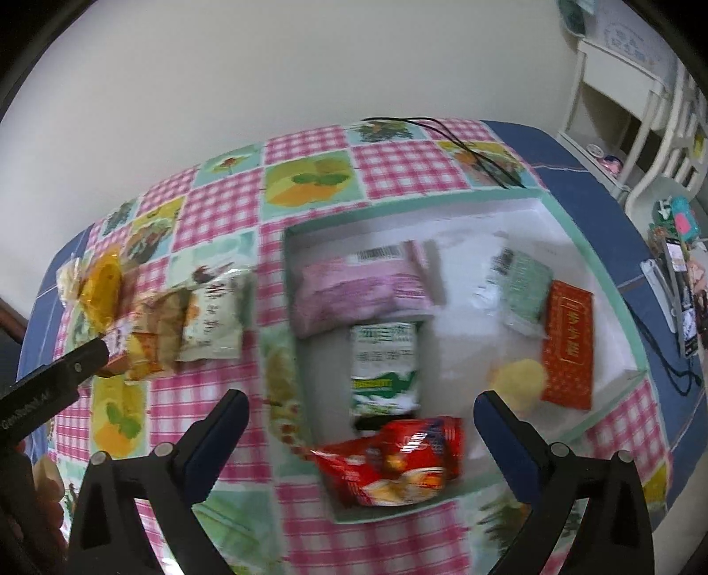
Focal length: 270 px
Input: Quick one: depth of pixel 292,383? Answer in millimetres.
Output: 192 mm
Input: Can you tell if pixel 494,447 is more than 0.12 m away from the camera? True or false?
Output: false
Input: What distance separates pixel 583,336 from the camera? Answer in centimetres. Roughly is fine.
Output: 17 cm
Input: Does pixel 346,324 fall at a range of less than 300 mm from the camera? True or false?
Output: true
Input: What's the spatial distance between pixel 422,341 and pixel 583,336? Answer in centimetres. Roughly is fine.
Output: 15 cm
